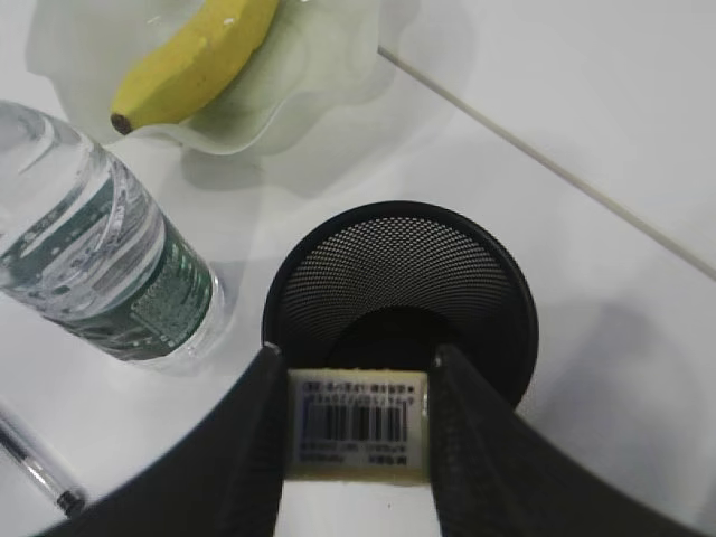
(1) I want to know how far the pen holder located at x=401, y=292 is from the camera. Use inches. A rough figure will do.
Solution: Estimated at 10 inches.
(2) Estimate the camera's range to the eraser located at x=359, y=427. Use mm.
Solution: It's 107 millimeters away.
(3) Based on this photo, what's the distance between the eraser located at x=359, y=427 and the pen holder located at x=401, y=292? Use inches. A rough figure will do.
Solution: Approximately 6 inches.
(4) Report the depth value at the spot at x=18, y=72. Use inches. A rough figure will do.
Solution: It's 15 inches away.
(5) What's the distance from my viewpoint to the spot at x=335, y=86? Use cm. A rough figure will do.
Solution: Its depth is about 33 centimeters.
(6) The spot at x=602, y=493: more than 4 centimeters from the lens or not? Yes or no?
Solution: yes
